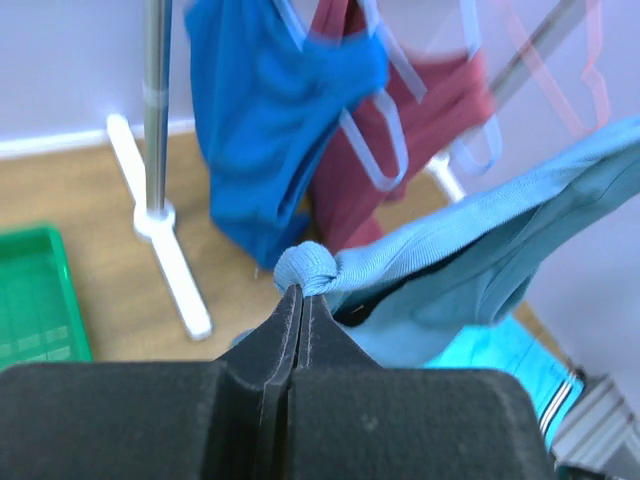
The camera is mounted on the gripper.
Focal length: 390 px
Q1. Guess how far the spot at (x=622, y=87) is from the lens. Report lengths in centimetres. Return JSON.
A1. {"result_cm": 58.0}

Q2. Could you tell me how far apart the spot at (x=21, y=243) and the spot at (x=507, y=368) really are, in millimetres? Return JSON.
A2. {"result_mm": 734}

